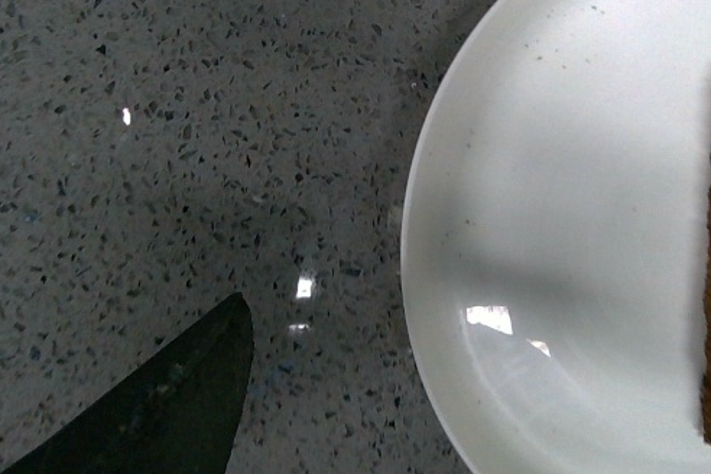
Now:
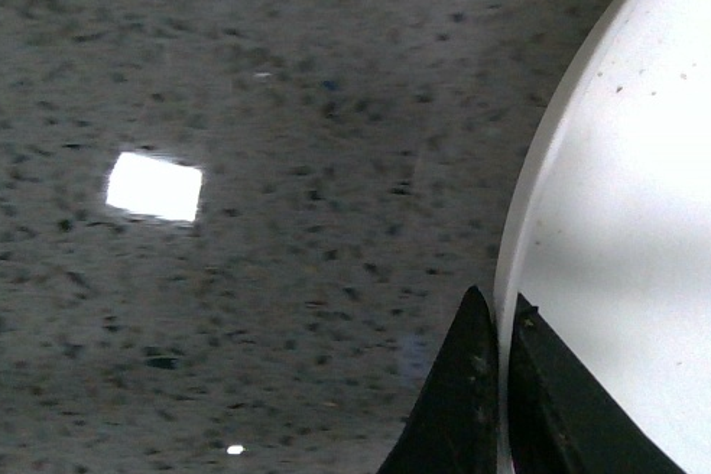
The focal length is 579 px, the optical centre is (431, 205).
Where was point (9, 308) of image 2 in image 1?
[264, 228]
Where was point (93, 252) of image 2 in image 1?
[313, 194]
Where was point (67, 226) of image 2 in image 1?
[300, 177]
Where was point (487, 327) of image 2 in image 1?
on the gripper
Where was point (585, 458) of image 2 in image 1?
on the gripper
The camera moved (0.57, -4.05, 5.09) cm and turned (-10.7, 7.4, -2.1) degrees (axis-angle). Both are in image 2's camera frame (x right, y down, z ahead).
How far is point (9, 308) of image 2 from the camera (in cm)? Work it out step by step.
Same point in image 1: (264, 228)
Lens distortion: small
Corrected for the turn = (264, 228) rotated by (10.7, -7.4, 2.1) degrees = (178, 110)
Disparity in y = 110 − 308 = -198 px
Pixels from centre = 110 − 205 = -95 px
Depth = (focal length × move down − pixels from centre × move ahead) ÷ disparity = (579 × (-4.05) − (-95) × 5.09) ÷ (-198) = (-2344.95 − (-483.55)) ÷ (-198) = -1861.4 ÷ (-198) = 9.4 cm
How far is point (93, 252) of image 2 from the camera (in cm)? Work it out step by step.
Same point in image 1: (313, 194)
Lens distortion: small
Corrected for the turn = (313, 194) rotated by (10.7, -7.4, 2.1) degrees = (231, 76)
Disparity in y = 76 − 252 = -176 px
Pixels from centre = 76 − 205 = -129 px
Depth = (focal length × move down − pixels from centre × move ahead) ÷ disparity = (579 × (-4.05) − (-129) × 5.09) ÷ (-176) = (-2344.95 − (-656.61)) ÷ (-176) = -1688.34 ÷ (-176) = 9.6 cm
